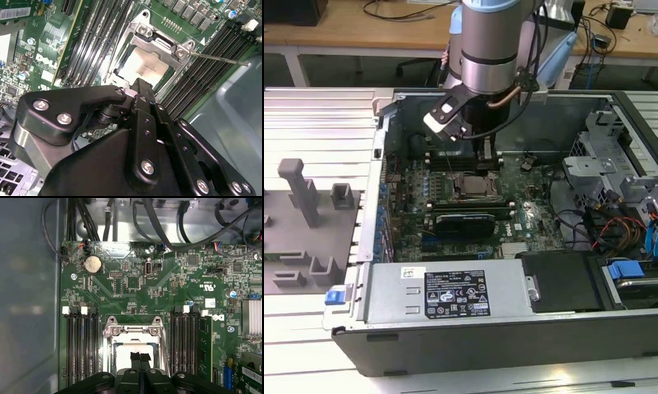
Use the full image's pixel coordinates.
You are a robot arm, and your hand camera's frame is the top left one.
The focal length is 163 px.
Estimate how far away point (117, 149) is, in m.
0.07
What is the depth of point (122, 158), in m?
0.07
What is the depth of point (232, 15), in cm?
14.7
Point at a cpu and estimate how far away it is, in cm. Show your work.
Location: (146, 64)
Endpoints: (127, 59), (159, 81)
Apparent span = √((159 - 127)² + (81 - 59)²) = 39 px
Actual span ≈ 4.4 cm
Distance = focal length × actual span / apparent span = 163 × 4.4 / 39 = 18.4 cm
